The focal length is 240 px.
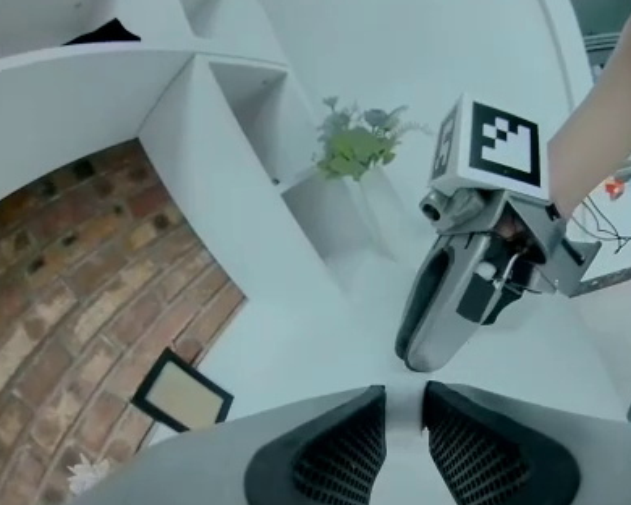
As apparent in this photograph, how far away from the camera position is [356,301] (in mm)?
468

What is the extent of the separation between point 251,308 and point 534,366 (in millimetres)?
544

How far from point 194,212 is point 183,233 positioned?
0.116 m

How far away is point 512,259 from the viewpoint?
121 millimetres

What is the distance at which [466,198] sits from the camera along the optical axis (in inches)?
5.34

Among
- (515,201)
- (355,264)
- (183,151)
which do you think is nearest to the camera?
(515,201)

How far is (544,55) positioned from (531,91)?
13.4 centimetres

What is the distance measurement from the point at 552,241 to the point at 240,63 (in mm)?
526

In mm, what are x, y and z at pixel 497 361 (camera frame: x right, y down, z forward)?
(188, 121, 198)

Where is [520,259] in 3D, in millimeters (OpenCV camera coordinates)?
(141, 4, 131)

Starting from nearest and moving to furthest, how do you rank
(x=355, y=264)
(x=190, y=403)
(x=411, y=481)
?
(x=411, y=481) < (x=190, y=403) < (x=355, y=264)

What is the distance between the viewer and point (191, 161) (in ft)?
1.395

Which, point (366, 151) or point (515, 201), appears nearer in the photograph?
point (515, 201)

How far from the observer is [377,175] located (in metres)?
0.433

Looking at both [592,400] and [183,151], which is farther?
[183,151]

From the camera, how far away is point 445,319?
0.128 m

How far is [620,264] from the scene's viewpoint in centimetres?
55.9

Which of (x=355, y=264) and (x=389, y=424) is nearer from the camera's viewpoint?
(x=389, y=424)

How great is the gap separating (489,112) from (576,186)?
3.46 inches

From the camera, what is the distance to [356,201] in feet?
2.064

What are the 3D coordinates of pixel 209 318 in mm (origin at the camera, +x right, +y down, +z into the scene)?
(-246, 144, 563)

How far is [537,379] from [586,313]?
1161mm

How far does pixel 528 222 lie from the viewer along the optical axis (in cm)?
10.4
